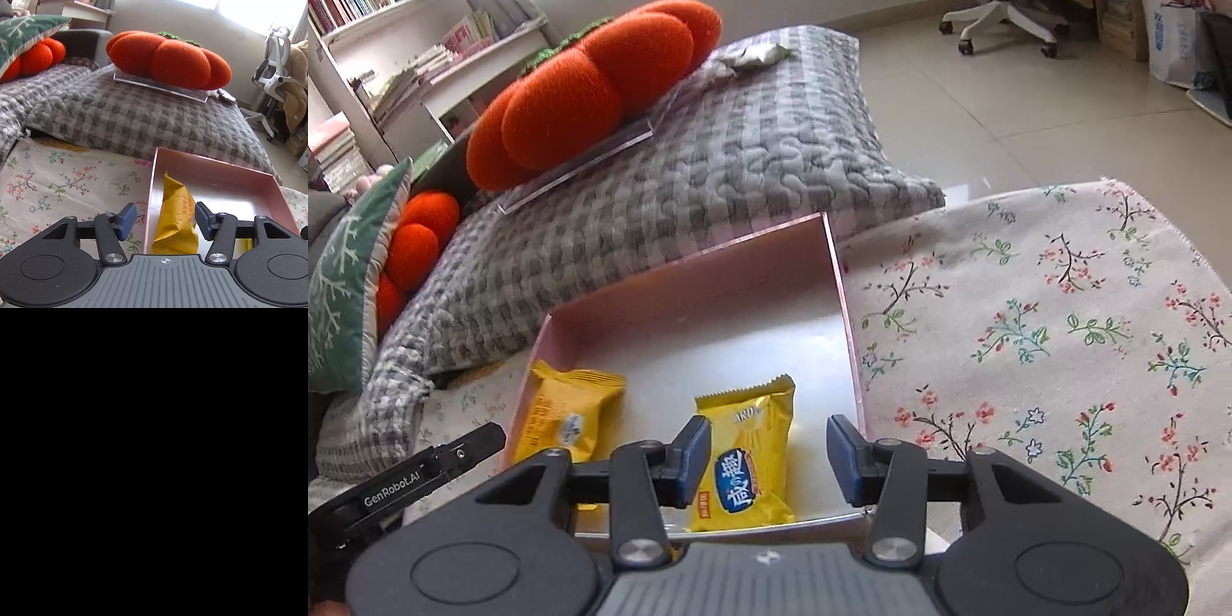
Need the closer of the grey checked quilt at (130,114) and the office chair at (273,71) to the camera. The grey checked quilt
Which is the more faraway one, point (263,97) or point (98,124)? Point (263,97)
I want to know how far the pink tray at (213,165) is from the camera. (Unit: millimeters) 301 millimetres
Tell me how far into the scene the orange pumpkin cushion at (168,59) sits, measured from the camera. (Unit: millimeters) 339 millimetres
